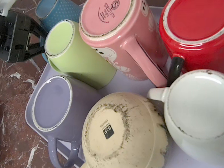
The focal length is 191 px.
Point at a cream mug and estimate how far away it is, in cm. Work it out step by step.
Pixel: (122, 140)
Opposite edges: (82, 139), (166, 152)
Apparent size = √((166 - 82)² + (152 - 139)²) = 85 px
Physical size ≈ 8.8 cm
Depth = focal length · physical size / apparent size = 191 · 8.8 / 85 = 19.8 cm
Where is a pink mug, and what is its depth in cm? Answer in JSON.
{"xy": [116, 26], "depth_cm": 20.6}
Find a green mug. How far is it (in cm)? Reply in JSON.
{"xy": [78, 53], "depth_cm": 26.3}
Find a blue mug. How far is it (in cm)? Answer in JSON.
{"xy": [56, 13], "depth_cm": 30.6}
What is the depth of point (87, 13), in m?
0.238
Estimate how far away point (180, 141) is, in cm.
15.3
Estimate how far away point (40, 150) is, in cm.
35.7
